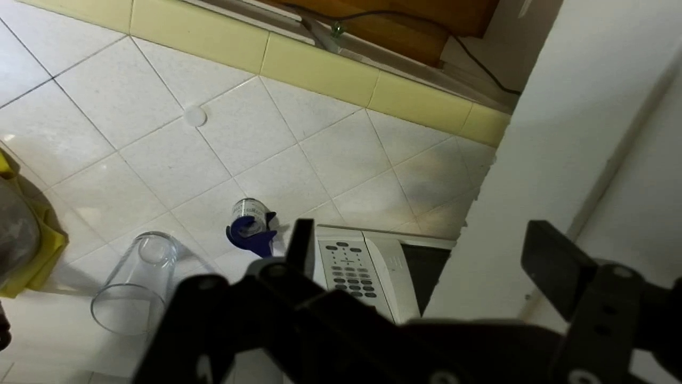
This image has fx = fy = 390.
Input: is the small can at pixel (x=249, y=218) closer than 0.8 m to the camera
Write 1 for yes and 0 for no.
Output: 1
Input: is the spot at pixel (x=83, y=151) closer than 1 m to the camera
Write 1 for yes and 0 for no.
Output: 1
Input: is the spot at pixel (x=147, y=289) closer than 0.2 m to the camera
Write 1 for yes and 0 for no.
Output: 0
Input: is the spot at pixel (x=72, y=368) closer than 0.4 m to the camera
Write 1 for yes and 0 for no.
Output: 0
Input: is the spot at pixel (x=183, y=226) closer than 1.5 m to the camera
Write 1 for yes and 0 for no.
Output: 1
